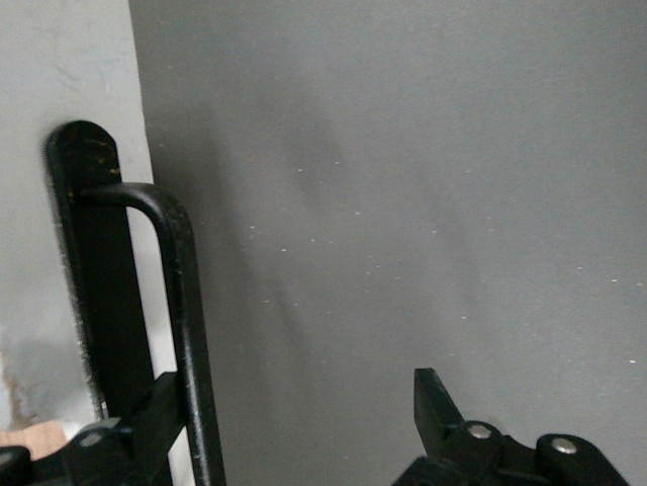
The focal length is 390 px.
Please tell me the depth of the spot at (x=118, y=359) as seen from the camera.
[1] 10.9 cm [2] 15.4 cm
[2]
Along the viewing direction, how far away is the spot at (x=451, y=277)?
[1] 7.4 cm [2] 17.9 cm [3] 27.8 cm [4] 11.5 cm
[3]
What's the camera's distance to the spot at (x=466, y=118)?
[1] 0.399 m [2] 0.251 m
[2]
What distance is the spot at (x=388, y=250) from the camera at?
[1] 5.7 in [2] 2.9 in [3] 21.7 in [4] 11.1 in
[4]
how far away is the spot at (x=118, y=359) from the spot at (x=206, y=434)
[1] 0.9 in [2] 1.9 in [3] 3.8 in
[2]
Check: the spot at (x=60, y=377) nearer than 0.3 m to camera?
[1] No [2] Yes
[2]
